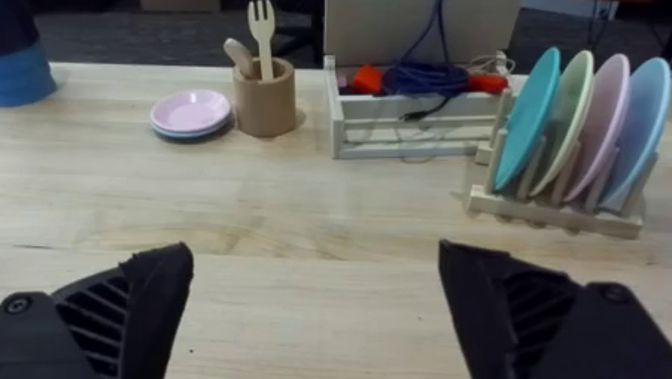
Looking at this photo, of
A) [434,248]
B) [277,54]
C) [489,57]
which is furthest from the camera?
[277,54]

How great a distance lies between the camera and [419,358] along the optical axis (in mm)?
334

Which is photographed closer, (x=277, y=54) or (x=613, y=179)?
(x=613, y=179)

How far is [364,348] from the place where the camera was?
1.112ft

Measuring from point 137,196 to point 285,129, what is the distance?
156 mm

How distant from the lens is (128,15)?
311.6 cm

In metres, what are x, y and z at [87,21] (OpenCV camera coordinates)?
(-1.404, -0.945, 3.049)

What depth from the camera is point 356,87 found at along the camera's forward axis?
0.534 m

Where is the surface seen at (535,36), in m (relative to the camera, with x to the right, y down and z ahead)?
(1.002, -0.768, 2.827)

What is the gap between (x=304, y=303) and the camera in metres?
0.366

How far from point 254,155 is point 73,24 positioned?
2.994 m

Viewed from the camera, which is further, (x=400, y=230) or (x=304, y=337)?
(x=400, y=230)

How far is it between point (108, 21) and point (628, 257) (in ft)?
10.413

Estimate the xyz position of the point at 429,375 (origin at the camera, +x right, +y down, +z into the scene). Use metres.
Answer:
(0.056, 0.112, 0.326)

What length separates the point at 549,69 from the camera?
0.404 meters

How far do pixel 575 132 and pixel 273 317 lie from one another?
23.8cm

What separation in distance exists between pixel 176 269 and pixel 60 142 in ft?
1.357

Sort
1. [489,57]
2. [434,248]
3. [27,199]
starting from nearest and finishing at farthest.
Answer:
1. [434,248]
2. [27,199]
3. [489,57]

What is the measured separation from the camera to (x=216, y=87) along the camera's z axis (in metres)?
0.609

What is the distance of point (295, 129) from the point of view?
0.543 m

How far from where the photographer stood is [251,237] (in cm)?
41.6

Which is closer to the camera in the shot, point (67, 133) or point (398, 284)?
point (398, 284)

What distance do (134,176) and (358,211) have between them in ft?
0.658
